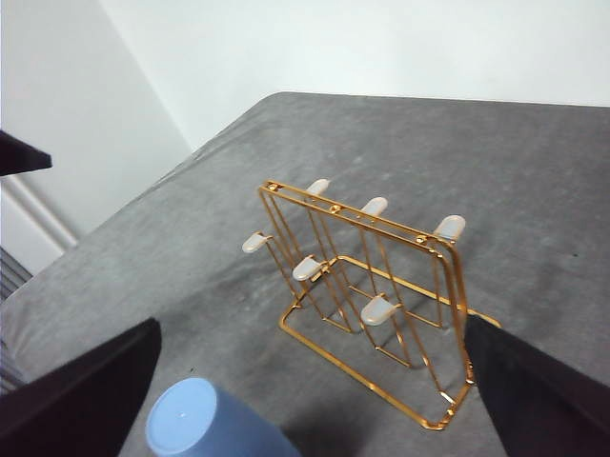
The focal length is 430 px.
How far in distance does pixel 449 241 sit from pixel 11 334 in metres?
0.735

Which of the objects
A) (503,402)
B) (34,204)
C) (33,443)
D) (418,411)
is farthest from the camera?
(34,204)

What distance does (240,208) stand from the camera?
76.3 centimetres

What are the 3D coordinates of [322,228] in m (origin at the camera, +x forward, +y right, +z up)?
(0.647, 0.015, -0.003)

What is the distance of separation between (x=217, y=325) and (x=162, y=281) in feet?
0.538

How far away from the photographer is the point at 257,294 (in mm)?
588

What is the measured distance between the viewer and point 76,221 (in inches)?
55.28

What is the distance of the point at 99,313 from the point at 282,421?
38.8 centimetres

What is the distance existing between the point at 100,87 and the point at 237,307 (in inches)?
42.51

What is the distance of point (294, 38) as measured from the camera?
3.083ft

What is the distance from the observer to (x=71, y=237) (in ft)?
4.596

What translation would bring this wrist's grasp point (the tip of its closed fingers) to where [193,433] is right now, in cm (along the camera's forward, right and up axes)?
(17.1, -8.2, -11.1)

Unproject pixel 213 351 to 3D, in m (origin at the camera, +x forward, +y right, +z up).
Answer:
(0.539, -0.123, -0.156)

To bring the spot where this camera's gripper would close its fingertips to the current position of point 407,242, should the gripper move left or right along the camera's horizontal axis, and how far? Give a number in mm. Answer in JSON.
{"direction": "right", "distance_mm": 68}

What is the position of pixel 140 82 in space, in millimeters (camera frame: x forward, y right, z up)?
(1414, -563, 475)

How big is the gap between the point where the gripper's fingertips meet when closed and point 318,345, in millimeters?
385

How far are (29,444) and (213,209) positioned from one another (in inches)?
28.77

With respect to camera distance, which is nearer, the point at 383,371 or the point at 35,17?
the point at 383,371

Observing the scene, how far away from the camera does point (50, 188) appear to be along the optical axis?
4.335 feet

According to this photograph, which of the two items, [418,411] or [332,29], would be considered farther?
[332,29]

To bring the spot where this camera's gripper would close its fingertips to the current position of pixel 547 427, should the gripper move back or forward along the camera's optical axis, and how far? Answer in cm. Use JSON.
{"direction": "back", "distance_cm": 3.7}

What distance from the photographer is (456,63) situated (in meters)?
0.739

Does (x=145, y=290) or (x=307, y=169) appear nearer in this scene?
(x=145, y=290)

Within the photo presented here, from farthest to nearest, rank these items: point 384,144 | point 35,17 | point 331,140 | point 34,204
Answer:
point 34,204 > point 35,17 > point 331,140 > point 384,144

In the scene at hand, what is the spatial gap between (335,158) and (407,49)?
9.34 inches

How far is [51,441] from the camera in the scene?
8.0 centimetres

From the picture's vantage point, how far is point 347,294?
530 millimetres
